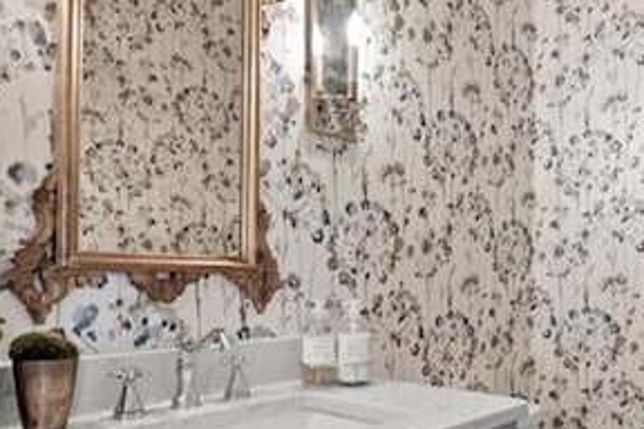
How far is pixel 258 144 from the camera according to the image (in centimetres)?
158

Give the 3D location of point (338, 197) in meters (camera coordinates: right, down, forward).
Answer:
(0.05, -0.04, 1.74)

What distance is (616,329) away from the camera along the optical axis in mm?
2001

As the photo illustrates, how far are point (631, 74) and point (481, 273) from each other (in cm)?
78

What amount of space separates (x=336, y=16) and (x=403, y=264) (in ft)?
2.17

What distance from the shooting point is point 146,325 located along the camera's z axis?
142 cm

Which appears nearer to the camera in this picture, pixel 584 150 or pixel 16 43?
pixel 16 43

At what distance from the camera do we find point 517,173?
7.37ft

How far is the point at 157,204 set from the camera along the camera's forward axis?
1450 millimetres

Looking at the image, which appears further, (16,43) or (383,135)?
(383,135)

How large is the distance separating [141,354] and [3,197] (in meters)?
0.36

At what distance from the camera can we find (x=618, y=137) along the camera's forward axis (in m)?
2.04

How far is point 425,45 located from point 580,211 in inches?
28.9

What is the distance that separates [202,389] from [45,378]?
1.12 feet

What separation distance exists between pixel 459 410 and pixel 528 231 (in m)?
1.15

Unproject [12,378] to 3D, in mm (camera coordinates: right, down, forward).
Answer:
(-480, 269, 1226)

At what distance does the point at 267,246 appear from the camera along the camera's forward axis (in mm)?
1584

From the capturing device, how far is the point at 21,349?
1201mm

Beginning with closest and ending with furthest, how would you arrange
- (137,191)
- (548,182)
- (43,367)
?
1. (43,367)
2. (137,191)
3. (548,182)

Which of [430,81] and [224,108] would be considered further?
[430,81]

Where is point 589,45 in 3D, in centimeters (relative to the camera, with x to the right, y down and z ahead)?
(88, -56, 215)

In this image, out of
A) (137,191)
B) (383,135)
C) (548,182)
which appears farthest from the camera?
(548,182)

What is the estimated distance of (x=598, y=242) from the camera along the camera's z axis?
2.07 meters
